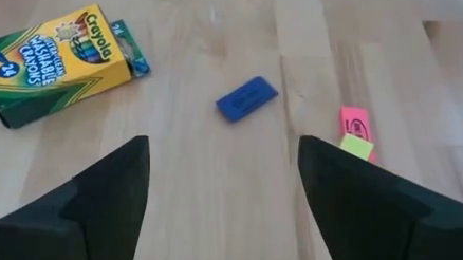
Q: Which edge of the photo, left or right, is the pink eraser near x=355, y=125 nearer to?
A: Right
Q: After rotating this photo by 360 degrees, is the small blue eraser near x=252, y=95 to the left or right of the pink eraser near x=355, y=125?
A: Left
Q: On a crowded shelf, which would be harder to squeeze into a gap, the small blue eraser near x=252, y=95 or the crayon box near x=63, y=59?
A: The crayon box
Q: To photograph it on a seamless paper sweep, which of the small blue eraser near x=252, y=95 or the crayon box near x=63, y=59 would need the longer sheet?
A: The crayon box
